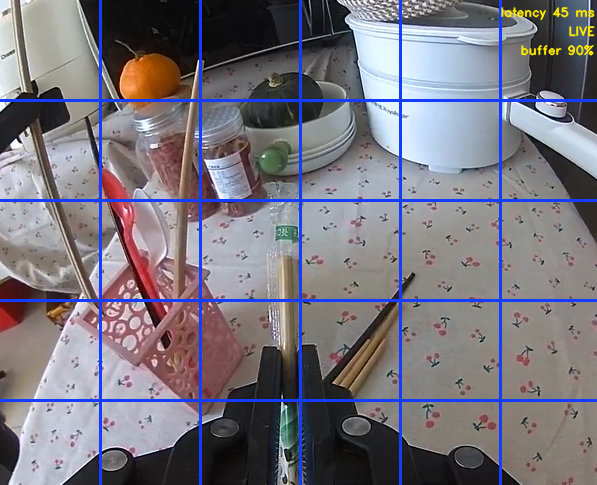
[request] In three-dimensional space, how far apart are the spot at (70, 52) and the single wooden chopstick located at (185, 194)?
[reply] 53.2 cm.
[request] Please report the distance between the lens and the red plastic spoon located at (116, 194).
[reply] 22.8 cm.
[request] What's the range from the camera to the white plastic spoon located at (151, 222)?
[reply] 22.9 cm.
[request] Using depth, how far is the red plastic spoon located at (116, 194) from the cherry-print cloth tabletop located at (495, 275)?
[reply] 31.9 cm.
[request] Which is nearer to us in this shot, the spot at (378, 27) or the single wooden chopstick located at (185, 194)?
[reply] The single wooden chopstick located at (185, 194).
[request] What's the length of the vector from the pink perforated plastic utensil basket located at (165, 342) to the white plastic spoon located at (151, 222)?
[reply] 8.0 cm.
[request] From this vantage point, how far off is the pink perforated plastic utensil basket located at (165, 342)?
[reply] 20.9 cm.
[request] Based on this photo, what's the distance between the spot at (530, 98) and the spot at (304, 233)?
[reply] 29.5 cm.
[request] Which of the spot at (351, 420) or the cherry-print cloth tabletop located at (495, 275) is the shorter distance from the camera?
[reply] The spot at (351, 420).
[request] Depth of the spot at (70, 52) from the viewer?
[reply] 48.8 cm.
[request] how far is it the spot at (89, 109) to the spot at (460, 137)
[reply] 61.4 cm.
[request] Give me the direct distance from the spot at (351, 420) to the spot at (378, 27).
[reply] 36.4 cm.
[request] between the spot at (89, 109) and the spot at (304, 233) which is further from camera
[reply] The spot at (89, 109).
